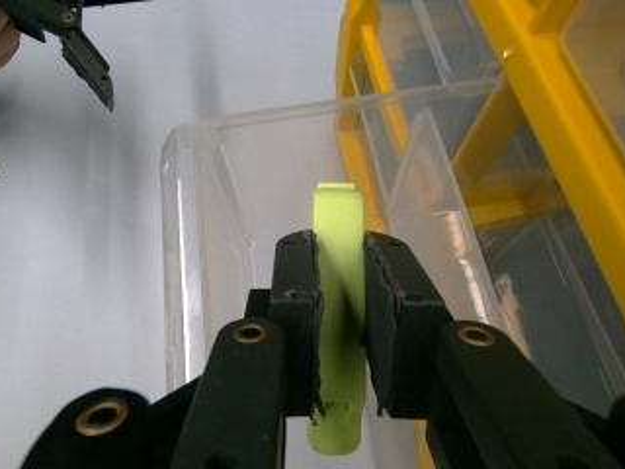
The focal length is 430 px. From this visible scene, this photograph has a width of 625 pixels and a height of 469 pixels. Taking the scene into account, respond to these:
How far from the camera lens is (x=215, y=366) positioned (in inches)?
2.42

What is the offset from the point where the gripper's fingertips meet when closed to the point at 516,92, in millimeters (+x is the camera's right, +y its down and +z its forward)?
(52, -46, 7)

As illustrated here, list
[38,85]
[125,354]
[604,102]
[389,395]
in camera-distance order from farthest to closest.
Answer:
[38,85]
[125,354]
[604,102]
[389,395]

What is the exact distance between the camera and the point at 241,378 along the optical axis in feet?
0.195

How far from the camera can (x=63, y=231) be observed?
0.315 m

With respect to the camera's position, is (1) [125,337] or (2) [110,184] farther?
(2) [110,184]

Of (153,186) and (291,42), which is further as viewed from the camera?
(291,42)

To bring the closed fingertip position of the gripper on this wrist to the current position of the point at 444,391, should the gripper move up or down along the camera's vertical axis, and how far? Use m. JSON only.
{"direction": "down", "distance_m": 0.020}

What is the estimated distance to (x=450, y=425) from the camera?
2.71 inches

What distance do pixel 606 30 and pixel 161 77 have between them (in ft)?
1.192

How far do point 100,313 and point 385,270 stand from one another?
26.8 centimetres

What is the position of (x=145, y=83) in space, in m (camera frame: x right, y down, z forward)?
(-0.151, -0.137, 0.378)

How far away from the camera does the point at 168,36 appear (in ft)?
1.317

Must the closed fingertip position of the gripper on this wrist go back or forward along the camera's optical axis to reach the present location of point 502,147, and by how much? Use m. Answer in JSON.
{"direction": "forward", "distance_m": 0.044}

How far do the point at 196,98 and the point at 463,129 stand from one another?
11.30 inches

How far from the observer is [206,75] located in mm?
385

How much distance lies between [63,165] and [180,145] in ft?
0.919

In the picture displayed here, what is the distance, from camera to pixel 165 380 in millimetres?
276

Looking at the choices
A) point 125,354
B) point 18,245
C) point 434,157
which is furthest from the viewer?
point 18,245

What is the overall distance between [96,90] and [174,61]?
176 millimetres

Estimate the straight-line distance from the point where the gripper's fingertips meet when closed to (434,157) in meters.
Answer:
0.045

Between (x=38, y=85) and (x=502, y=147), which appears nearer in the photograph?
(x=502, y=147)

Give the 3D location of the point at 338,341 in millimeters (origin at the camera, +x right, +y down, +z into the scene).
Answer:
(6, 25, 99)

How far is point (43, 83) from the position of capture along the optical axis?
371 mm

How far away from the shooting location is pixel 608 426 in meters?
0.059

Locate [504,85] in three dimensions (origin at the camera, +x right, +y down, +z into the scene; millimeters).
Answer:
(57, -44, 127)

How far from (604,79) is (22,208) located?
367mm
